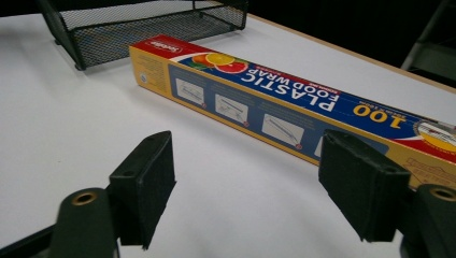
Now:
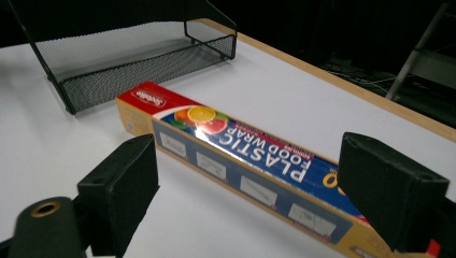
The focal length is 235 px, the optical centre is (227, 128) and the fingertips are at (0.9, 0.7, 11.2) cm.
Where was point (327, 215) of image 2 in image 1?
[362, 140]
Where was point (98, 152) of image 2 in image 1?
[110, 103]
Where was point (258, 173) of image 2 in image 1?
[284, 105]
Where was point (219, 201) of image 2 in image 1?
[240, 145]
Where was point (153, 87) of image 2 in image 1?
[167, 39]
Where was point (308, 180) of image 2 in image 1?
[337, 110]
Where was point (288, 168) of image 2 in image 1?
[316, 100]
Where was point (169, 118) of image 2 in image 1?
[186, 61]
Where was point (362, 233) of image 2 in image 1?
[402, 155]
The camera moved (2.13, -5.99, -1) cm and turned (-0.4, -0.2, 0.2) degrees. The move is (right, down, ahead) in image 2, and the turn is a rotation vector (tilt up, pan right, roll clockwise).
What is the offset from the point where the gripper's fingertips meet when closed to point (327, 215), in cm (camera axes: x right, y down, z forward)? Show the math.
Same point in image 1: (362, 140)
Lens distortion: small
With the camera's turn undone = (362, 140) rotated by (0.4, 0.2, -0.2) degrees = (363, 138)
Shift in y = 138 − 215 = -77 px
Pixels from centre = 138 − 128 = 10 px
Depth = (focal length × move down − pixels from centre × move ahead) ÷ shift = (235 × (-5.99) − 10 × (-1)) ÷ (-77) = (-1407.65 − (-10)) ÷ (-77) = -1397.65 ÷ (-77) = 18.2 cm
Right of the camera = (x − centre x) × depth ÷ focal length = (327 − 227) × 18.2 ÷ 235 = 7.7 cm
Down from the camera = (y − centre y) × depth ÷ focal length = (215 − 128) × 18.2 ÷ 235 = 6.7 cm
Offset = (right, down, depth) − fingertips = (7.7, 6.7, 18.2) − (0.9, 0.7, 11.2) = (6.8, 6.0, 7.0) cm
Between the fingers? no
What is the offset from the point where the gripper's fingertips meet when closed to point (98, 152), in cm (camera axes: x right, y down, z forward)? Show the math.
Same point in image 1: (110, 103)
Lens distortion: small
With the camera's turn undone = (110, 103) rotated by (0.4, 0.2, -0.2) degrees = (111, 102)
Shift in y = 102 − 152 = -50 px
Pixels from centre = 102 − 128 = -26 px
Depth = (focal length × move down − pixels from centre × move ahead) ÷ shift = (235 × (-5.99) − (-26) × (-1)) ÷ (-50) = (-1407.65 − 26) ÷ (-50) = -1433.65 ÷ (-50) = 28.7 cm
Right of the camera ≈ -15.9 cm
Down from the camera ≈ 2.9 cm
Offset = (right, down, depth) − fingertips = (-15.9, 2.9, 28.7) − (0.9, 0.7, 11.2) = (-16.8, 2.2, 17.5) cm
Between the fingers? no
